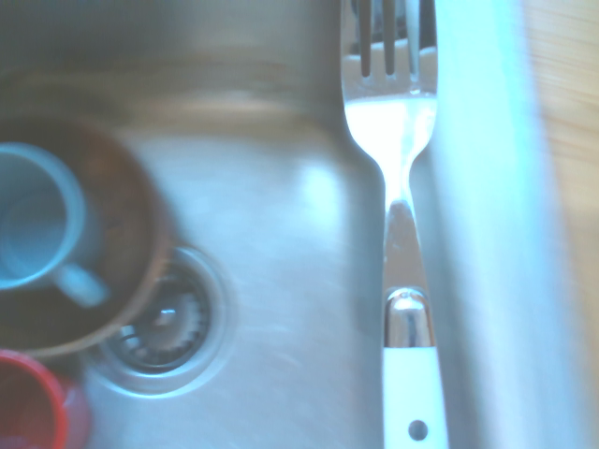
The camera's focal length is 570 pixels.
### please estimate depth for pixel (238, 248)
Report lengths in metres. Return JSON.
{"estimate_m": 0.426}

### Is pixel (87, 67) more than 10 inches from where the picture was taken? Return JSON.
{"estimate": true}

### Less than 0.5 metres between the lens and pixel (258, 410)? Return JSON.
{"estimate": true}

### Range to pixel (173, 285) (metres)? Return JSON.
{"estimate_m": 0.422}

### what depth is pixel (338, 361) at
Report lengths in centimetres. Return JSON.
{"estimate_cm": 41.1}

